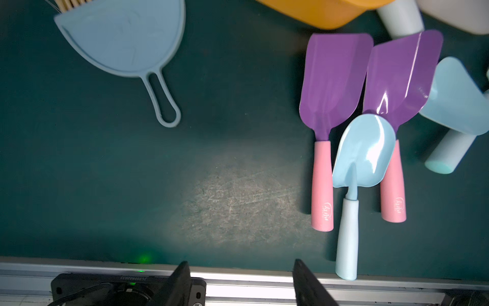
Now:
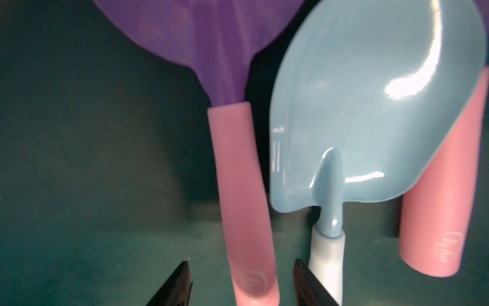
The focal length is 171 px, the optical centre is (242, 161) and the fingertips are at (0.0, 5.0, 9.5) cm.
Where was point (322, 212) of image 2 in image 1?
[348, 189]
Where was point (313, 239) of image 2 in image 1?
[344, 203]
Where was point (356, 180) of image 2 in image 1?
[361, 177]
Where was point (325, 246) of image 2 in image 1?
[349, 204]
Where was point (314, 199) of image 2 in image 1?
[346, 183]
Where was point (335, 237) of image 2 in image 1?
[354, 200]
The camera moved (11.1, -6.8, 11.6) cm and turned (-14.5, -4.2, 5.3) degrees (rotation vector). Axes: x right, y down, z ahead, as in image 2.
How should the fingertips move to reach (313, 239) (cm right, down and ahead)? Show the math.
Match in image 1: (344, 203)
Lens distortion: small
With the camera's turn undone = (344, 203) rotated by (14.5, 4.2, -5.3) degrees = (361, 150)
Parallax in y = 150 - 239 = -89 px
Pixels from centre = 150 - 161 = -11 px
Depth = (focal length * move down - pixels from centre * move ahead) / parallax = (171 * (-6.8) - (-11) * 11.6) / (-89) = (-1162.8 - (-127.6)) / (-89) = -1035.2 / (-89) = 11.6 cm
Right of the camera: about 4.9 cm
Down from the camera: about 4.9 cm
Offset = (right, down, depth) - fingertips = (4.9, 4.9, 11.6) - (0.0, 5.0, 9.5) = (4.9, -0.1, 2.1) cm
Would the fingertips close on that exact spot? no
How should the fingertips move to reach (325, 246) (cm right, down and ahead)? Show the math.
Match in image 1: (349, 204)
Lens distortion: small
With the camera's turn undone = (349, 204) rotated by (14.5, 4.2, -5.3) degrees = (366, 150)
Parallax in y = 150 - 246 = -96 px
Pixels from centre = 150 - 161 = -11 px
Depth = (focal length * move down - pixels from centre * move ahead) / parallax = (171 * (-6.8) - (-11) * 11.6) / (-96) = (-1162.8 - (-127.6)) / (-96) = -1035.2 / (-96) = 10.8 cm
Right of the camera: about 5.2 cm
Down from the camera: about 5.0 cm
Offset = (right, down, depth) - fingertips = (5.2, 5.0, 10.8) - (0.0, 5.0, 9.5) = (5.2, 0.0, 1.3) cm
Would the fingertips close on that exact spot? no
